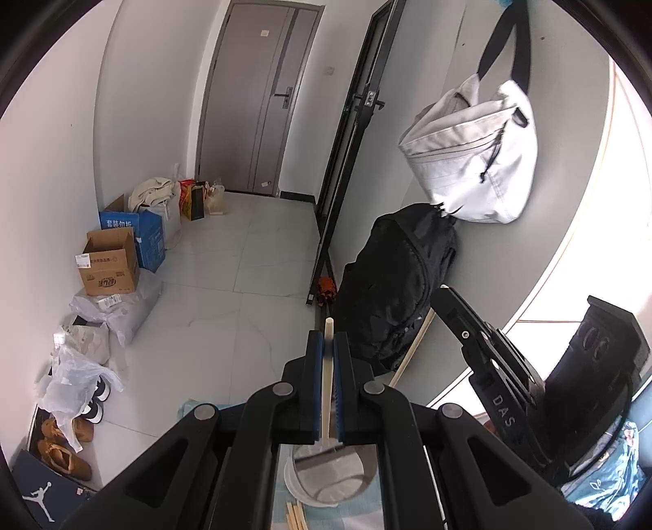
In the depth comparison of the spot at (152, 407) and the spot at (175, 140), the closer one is the spot at (152, 407).
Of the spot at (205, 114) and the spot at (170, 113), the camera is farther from the spot at (205, 114).
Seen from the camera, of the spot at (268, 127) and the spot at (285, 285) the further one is the spot at (268, 127).
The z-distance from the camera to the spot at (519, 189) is twenty-eight centimetres.
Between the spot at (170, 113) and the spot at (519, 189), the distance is two hundred one centimetres.
